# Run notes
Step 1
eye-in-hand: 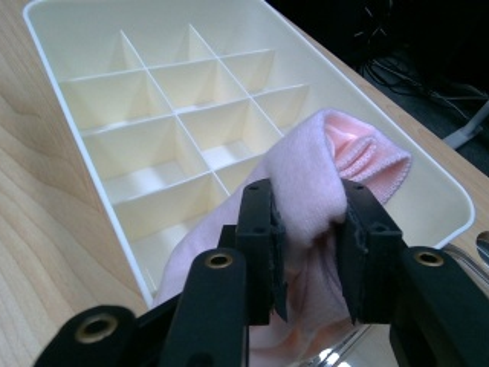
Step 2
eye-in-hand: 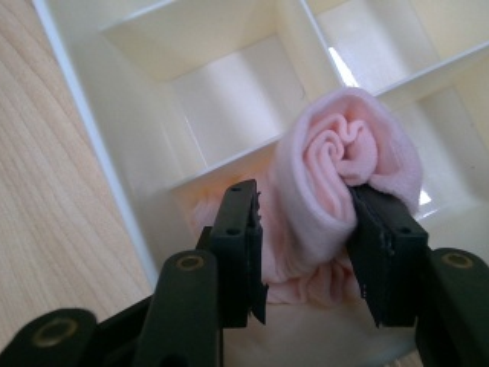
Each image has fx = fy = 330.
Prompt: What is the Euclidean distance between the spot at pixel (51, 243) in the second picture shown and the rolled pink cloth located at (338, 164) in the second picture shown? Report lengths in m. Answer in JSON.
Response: {"estimate_m": 0.14}

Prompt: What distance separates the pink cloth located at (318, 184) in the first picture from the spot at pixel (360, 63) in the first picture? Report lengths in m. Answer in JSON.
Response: {"estimate_m": 1.82}

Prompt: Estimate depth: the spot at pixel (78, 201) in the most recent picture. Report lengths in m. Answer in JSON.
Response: {"estimate_m": 0.16}

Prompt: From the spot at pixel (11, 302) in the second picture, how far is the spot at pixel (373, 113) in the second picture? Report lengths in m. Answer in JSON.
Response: {"estimate_m": 0.17}

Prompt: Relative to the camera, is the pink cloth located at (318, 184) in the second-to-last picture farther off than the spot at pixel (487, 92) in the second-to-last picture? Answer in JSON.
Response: {"estimate": false}

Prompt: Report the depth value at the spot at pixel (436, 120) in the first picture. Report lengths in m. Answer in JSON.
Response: {"estimate_m": 1.52}

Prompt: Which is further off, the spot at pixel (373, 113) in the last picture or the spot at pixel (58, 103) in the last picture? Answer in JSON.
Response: {"estimate": "spot at pixel (58, 103) in the last picture"}

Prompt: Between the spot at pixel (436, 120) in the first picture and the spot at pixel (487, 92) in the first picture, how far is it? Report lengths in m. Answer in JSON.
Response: {"estimate_m": 0.37}

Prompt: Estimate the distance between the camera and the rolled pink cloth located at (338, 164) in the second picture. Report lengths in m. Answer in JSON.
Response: {"estimate_m": 0.09}

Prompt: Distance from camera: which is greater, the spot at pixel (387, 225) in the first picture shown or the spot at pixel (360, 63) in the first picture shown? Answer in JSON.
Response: {"estimate": "spot at pixel (360, 63) in the first picture shown"}

